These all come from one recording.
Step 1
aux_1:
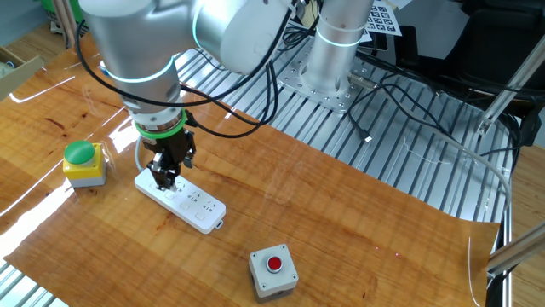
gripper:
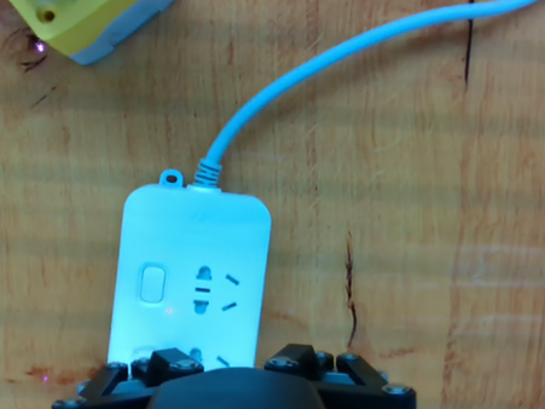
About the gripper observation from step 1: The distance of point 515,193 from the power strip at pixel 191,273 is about 0.184 m.
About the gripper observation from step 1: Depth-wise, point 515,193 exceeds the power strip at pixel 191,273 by 0.042 m.
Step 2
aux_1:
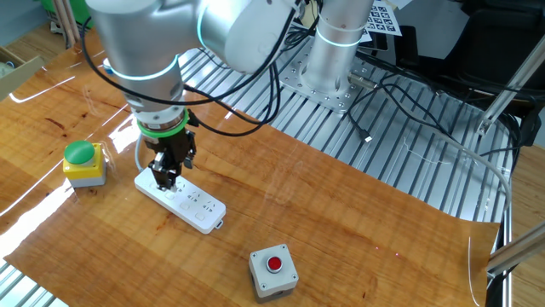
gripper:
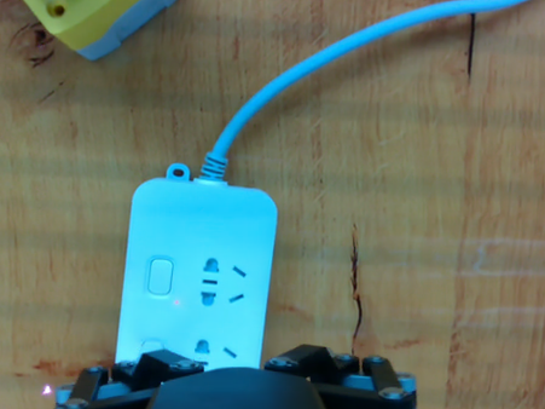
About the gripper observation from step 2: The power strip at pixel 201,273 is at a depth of 0.274 m.
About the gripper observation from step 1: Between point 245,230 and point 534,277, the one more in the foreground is point 245,230.
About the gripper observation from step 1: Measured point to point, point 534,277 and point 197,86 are 0.216 m apart.
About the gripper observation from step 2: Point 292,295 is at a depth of 0.308 m.
